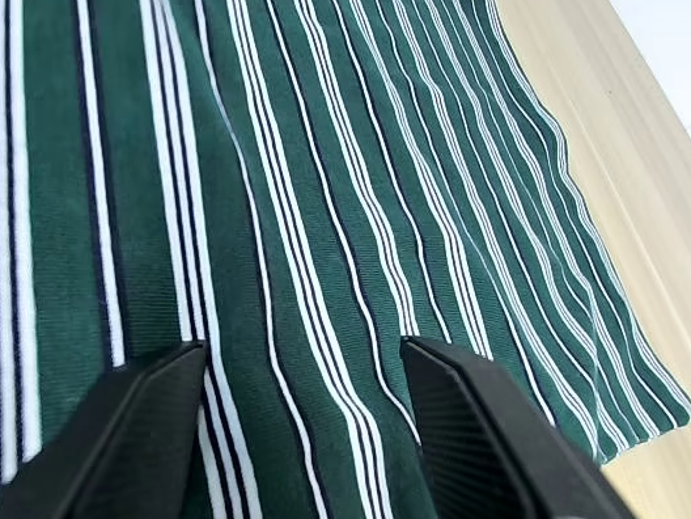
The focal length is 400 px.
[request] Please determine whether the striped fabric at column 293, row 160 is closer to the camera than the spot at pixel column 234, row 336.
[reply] no
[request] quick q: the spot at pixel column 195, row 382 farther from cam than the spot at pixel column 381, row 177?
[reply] no
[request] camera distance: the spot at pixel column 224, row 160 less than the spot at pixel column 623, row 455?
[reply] yes
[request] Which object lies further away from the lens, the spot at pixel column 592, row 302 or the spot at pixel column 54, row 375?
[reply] the spot at pixel column 592, row 302
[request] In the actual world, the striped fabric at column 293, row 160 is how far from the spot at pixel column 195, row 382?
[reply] roughly 9.1 cm
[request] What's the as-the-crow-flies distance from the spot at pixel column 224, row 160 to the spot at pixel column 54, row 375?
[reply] roughly 7.5 cm
